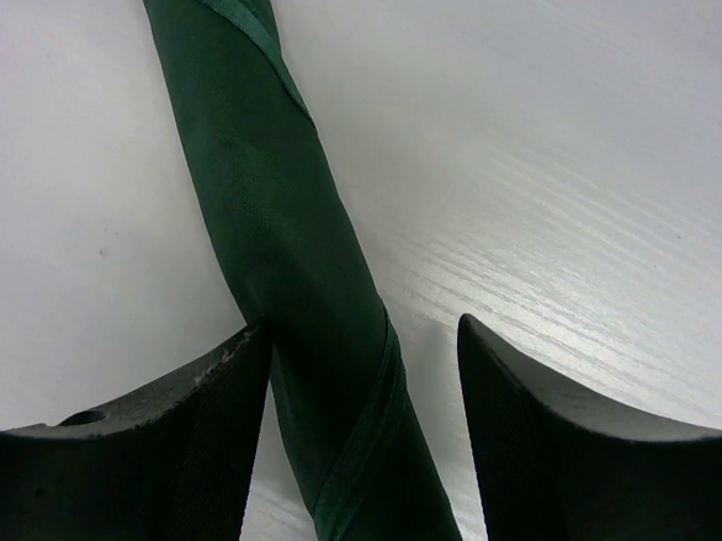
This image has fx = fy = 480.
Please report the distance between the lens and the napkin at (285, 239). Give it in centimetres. About 14.7 centimetres.
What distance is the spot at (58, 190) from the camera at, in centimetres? About 17.3 centimetres.
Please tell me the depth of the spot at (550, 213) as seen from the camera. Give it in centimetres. About 17.2 centimetres.
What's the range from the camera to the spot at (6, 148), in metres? About 0.175 metres.
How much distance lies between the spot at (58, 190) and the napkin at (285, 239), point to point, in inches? About 3.6 inches.
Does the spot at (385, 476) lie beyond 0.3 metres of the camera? No.
